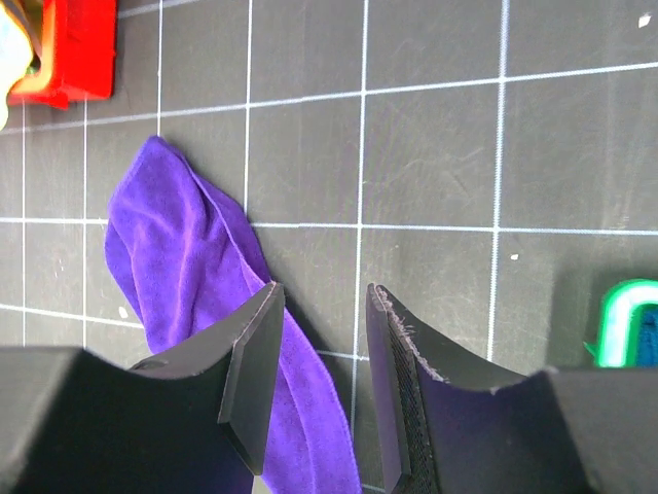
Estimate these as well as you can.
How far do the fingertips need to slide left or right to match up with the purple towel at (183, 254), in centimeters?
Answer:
Left by 13.9 cm
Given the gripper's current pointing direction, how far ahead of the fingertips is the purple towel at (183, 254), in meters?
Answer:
0.159 m
